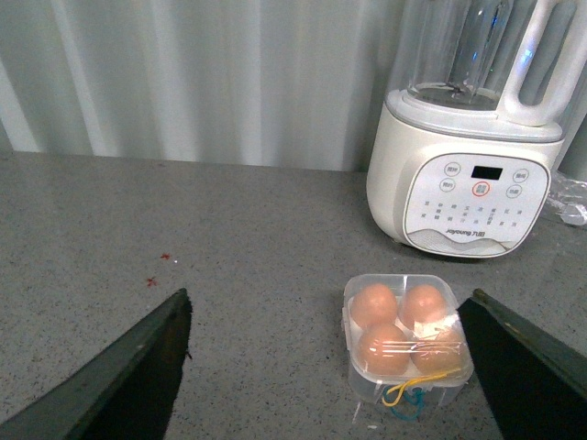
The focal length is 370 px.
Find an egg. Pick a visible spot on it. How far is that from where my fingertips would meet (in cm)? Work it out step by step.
Where the fingertips would meet: at (325, 303), depth ~ 10.2 cm
Egg: at (373, 306), depth ~ 32.5 cm
Ahead = object depth - fingertip depth = 32.5 - 10.2 = 22.3 cm
Right of the fingertips ~ 6.3 cm
Down from the fingertips ~ 5.1 cm
Distance = sqrt(ahead**2 + right**2 + down**2) = sqrt(22.3**2 + 6.3**2 + 5.1**2) = 23.7 cm
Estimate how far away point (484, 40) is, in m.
0.439
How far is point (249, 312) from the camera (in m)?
0.379
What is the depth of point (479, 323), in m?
0.092
